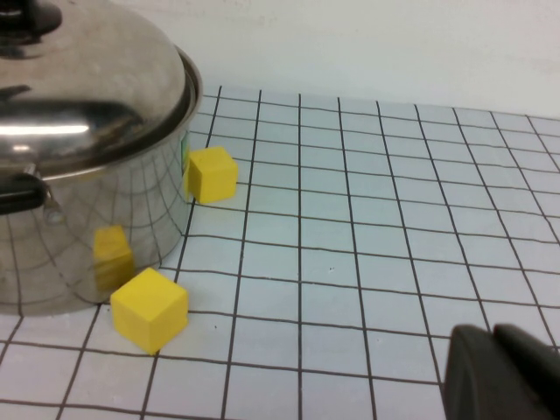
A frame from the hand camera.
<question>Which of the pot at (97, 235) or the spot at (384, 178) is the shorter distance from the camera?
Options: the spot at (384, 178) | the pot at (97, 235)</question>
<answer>the pot at (97, 235)</answer>
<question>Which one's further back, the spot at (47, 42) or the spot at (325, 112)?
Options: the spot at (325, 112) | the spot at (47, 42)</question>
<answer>the spot at (325, 112)</answer>
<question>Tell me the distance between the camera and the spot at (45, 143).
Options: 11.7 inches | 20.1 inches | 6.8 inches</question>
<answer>11.7 inches</answer>
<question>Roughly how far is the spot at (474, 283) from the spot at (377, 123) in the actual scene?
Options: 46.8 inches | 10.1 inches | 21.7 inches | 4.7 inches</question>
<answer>10.1 inches</answer>
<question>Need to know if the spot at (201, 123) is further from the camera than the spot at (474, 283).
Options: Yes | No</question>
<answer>Yes</answer>
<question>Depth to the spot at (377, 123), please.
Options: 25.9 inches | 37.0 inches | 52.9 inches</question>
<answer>25.9 inches</answer>
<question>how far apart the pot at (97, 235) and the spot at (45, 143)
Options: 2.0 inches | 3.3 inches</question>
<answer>3.3 inches</answer>
